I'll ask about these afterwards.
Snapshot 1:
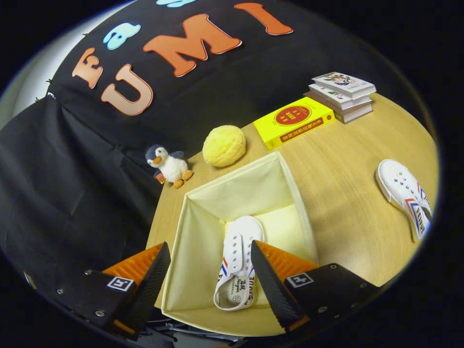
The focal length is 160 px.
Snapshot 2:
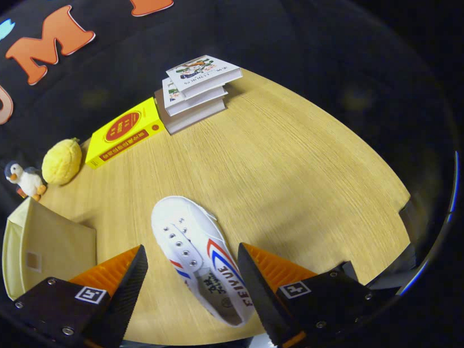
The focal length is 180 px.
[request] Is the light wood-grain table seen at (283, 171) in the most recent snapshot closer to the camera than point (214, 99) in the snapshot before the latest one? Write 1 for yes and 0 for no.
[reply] 1
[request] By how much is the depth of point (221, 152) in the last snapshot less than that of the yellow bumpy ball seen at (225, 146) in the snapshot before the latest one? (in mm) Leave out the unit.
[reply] 148
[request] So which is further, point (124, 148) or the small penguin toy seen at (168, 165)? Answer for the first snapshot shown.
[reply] point (124, 148)
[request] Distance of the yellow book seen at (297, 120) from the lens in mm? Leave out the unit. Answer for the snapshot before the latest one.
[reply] 476
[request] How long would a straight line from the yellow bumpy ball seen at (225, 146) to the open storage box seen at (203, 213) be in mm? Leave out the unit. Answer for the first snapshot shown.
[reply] 277
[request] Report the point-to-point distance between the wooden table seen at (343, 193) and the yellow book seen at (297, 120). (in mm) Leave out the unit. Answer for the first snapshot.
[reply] 316
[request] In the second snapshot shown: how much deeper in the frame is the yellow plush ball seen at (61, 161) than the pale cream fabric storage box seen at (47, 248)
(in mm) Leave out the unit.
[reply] 238
